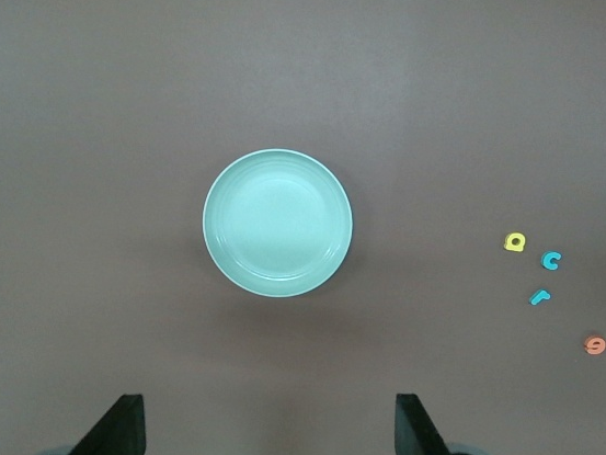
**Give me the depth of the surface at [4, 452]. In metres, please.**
0.667

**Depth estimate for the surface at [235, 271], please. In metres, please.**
0.583

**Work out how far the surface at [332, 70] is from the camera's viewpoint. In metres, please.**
0.550

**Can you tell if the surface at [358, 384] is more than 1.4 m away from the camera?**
no

